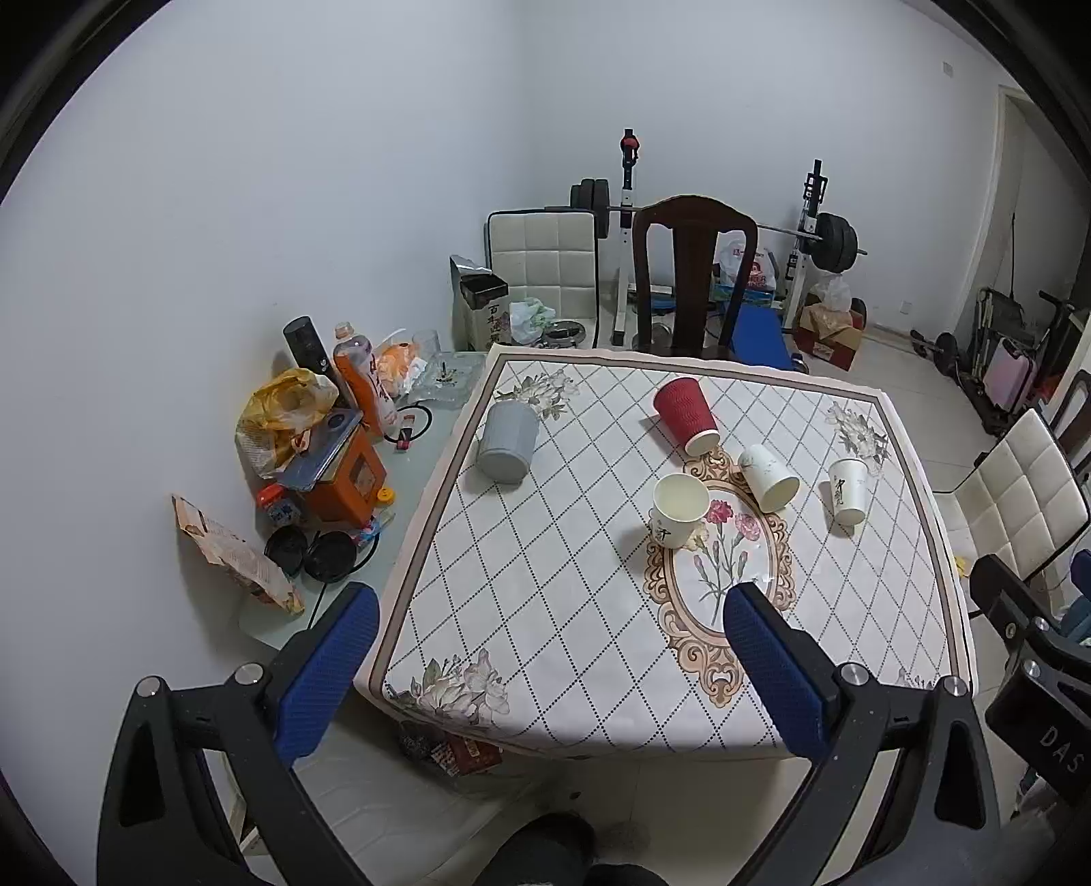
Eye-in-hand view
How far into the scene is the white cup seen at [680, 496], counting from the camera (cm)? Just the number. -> 49.5
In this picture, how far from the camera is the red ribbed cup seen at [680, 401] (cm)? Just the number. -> 63.1
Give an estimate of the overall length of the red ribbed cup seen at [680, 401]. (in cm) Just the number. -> 12.6
